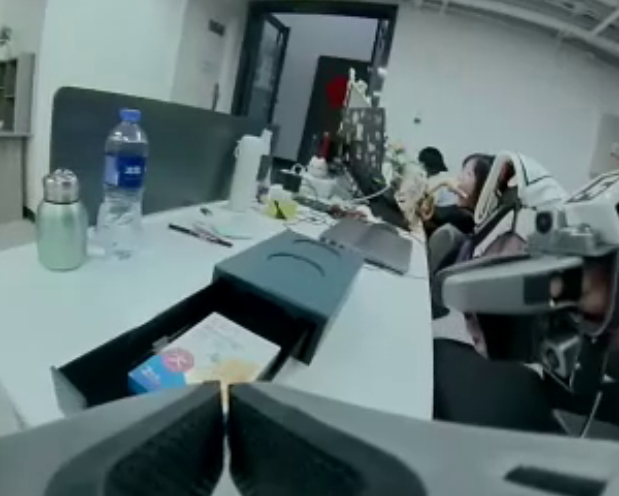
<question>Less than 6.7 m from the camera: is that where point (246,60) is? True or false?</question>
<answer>true</answer>
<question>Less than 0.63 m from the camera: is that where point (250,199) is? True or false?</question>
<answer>false</answer>
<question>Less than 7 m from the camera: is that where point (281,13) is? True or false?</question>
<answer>true</answer>
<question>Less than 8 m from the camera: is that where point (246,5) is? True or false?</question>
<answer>true</answer>
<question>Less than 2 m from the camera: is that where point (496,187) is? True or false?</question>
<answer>true</answer>
